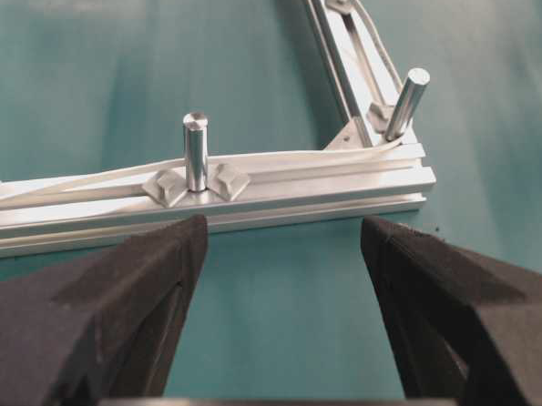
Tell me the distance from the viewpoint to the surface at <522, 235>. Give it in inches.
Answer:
Roughly 14.1in.
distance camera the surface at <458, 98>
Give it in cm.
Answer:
Roughly 42.2cm.
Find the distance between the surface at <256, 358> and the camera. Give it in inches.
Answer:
Roughly 11.7in.
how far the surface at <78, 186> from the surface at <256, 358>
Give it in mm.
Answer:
Roughly 132mm.
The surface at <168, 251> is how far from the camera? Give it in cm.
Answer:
Roughly 12.8cm.
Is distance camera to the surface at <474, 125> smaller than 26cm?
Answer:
No.
